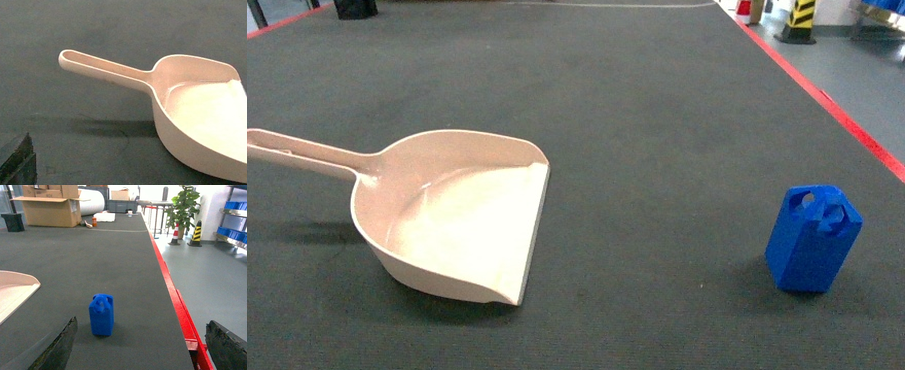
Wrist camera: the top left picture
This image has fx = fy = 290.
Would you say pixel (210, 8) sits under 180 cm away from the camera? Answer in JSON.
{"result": true}
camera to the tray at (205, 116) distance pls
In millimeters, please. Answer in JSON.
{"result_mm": 418}
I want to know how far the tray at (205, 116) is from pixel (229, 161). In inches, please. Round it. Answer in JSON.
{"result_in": 4}
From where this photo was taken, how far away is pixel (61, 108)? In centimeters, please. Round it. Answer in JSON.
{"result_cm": 44}
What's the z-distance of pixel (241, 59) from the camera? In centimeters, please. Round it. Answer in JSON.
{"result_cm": 58}
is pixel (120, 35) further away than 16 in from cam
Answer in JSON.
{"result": true}
